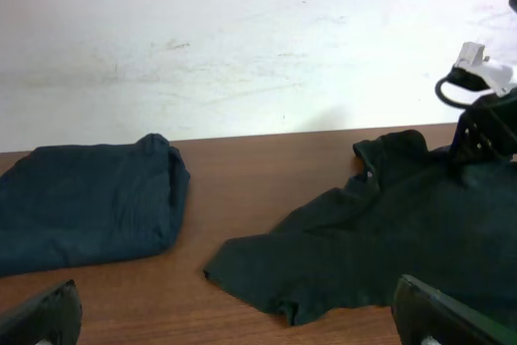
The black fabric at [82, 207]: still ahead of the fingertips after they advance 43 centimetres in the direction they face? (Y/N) N
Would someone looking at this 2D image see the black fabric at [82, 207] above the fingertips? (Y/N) Y
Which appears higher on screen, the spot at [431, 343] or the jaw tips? the jaw tips
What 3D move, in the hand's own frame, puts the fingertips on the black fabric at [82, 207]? left: 18.0 centimetres / down: 11.9 centimetres / forward: 24.6 centimetres
